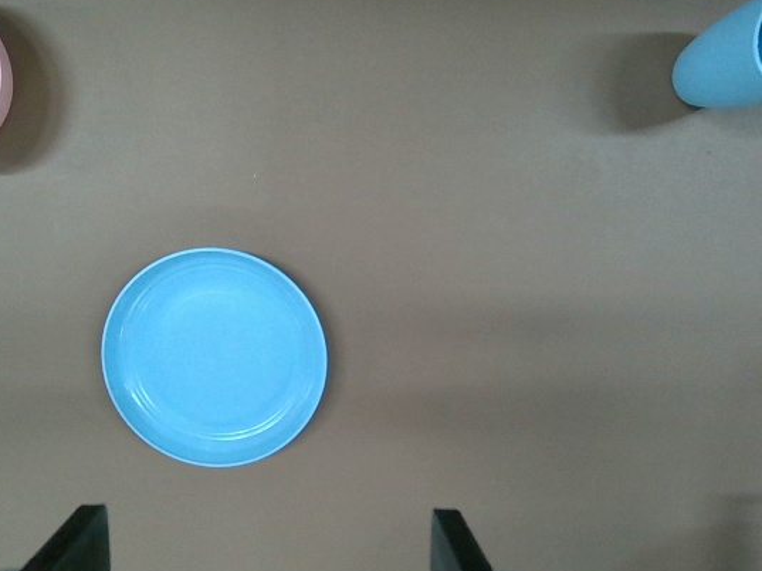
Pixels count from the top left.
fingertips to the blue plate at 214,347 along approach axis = 34.1 cm.
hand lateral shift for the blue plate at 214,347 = Left 7.4 cm.
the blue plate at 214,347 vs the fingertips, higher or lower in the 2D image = Higher.
